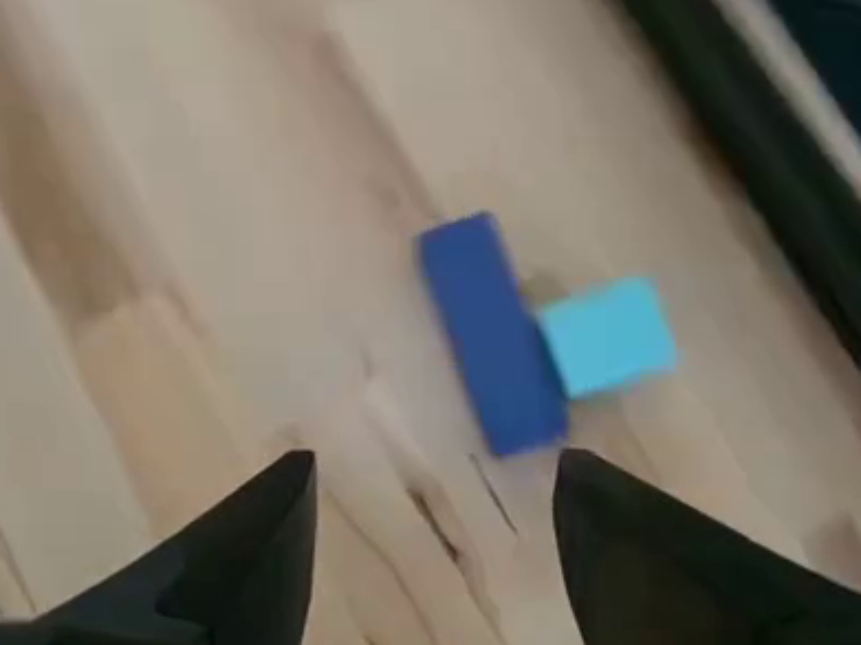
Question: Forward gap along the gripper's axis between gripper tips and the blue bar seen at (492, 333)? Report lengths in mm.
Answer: 123 mm more.

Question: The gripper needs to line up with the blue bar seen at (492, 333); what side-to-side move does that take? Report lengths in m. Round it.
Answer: Approximately 0.03 m right.

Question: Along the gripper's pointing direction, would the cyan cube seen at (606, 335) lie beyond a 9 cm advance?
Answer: yep

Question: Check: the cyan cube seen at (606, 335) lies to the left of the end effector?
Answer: nope

